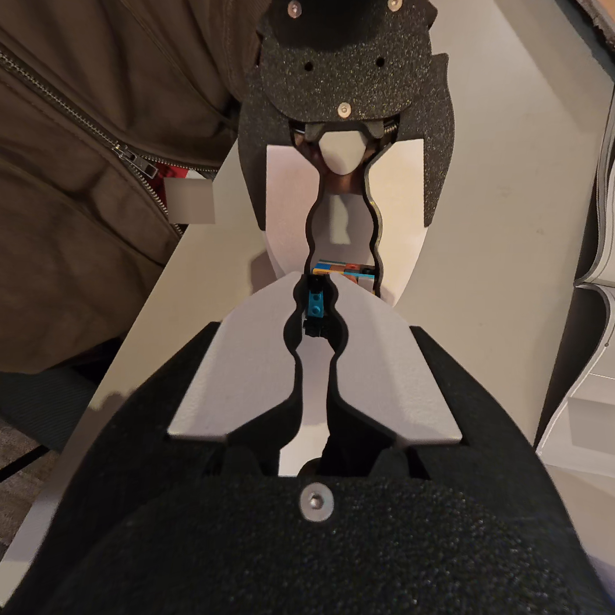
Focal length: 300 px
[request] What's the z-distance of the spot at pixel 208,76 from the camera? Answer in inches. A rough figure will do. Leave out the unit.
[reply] 10
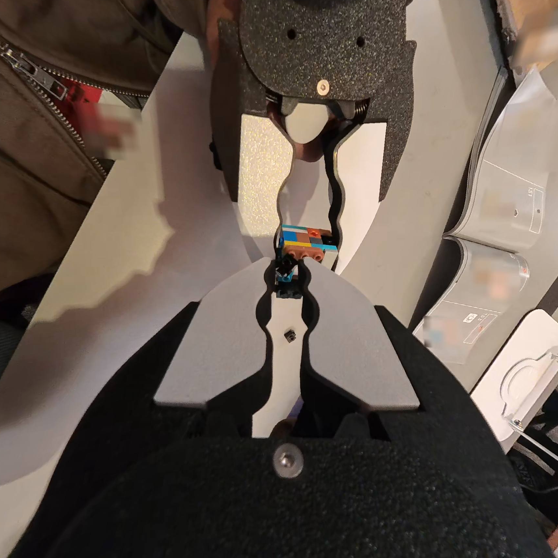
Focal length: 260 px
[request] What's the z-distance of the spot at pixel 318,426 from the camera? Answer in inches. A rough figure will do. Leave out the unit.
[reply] 11
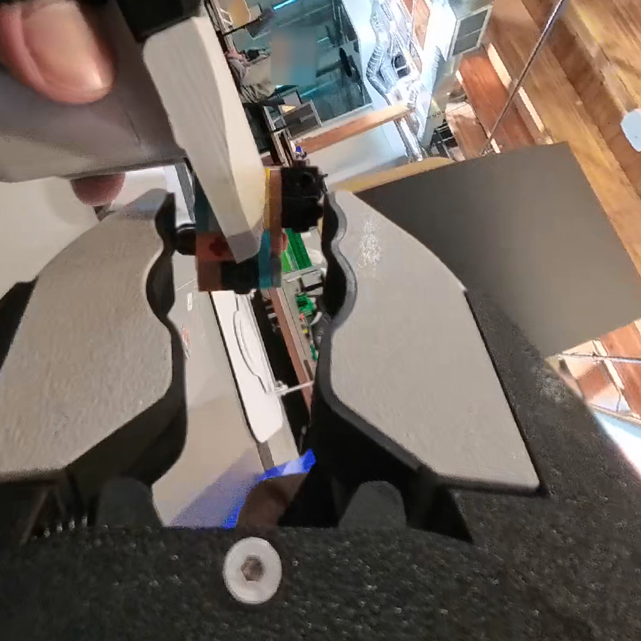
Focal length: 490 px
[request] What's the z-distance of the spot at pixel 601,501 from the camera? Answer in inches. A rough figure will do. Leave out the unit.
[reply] 3
